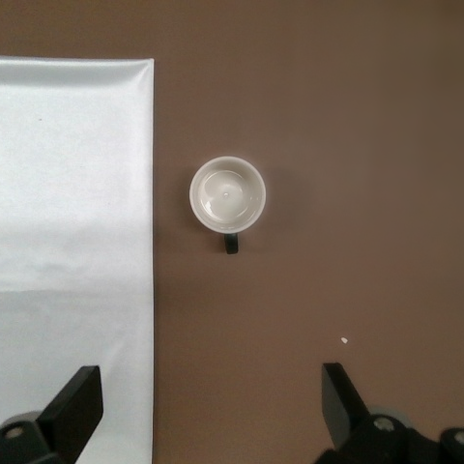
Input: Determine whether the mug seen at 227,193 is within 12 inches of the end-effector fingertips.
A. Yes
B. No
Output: B. No
